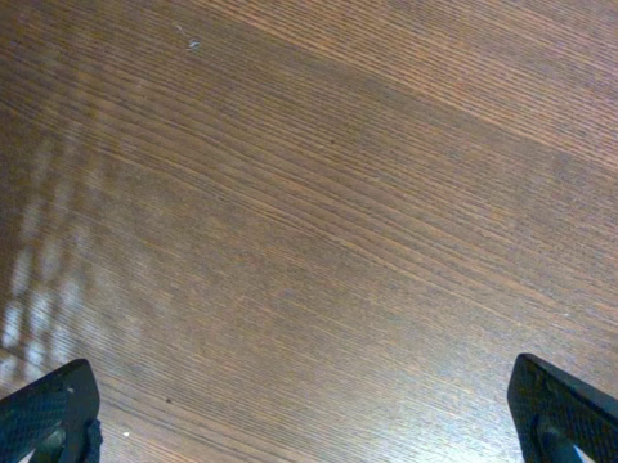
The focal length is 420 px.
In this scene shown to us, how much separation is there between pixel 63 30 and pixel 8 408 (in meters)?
0.261

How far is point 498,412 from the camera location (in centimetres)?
26.3

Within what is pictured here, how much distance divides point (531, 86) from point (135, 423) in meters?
0.329

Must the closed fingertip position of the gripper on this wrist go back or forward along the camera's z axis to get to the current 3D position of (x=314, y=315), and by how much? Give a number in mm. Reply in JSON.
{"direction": "forward", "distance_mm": 169}

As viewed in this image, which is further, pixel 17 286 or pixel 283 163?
pixel 17 286

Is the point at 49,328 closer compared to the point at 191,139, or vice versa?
the point at 191,139

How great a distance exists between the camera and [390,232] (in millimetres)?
255

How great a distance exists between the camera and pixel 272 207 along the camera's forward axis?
258mm

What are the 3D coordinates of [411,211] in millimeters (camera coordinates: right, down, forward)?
(62, -12, 252)

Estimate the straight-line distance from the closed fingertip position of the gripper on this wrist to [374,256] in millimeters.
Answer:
168

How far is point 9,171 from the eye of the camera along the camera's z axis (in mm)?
268

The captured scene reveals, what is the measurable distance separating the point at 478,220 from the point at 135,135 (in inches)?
8.50

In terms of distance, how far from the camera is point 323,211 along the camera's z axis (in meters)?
0.256

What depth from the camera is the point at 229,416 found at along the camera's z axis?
277mm

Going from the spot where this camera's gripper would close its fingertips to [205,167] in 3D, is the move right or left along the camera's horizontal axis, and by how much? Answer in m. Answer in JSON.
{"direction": "left", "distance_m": 0.063}

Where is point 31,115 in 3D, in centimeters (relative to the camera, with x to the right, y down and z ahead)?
(-17.6, -7.4, 26.2)

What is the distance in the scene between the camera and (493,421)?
0.867 feet

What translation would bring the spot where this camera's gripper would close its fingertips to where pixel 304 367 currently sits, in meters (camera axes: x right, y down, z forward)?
(-0.001, 0.054, 0.174)

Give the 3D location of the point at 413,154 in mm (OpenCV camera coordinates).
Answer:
(62, -45, 248)

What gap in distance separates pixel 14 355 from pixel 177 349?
0.379 ft

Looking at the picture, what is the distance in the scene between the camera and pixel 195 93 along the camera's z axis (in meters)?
0.254

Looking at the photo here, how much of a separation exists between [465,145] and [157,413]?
0.263 m

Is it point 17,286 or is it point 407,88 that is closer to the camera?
point 407,88

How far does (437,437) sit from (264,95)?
242 millimetres

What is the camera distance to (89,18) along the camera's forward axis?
253 millimetres
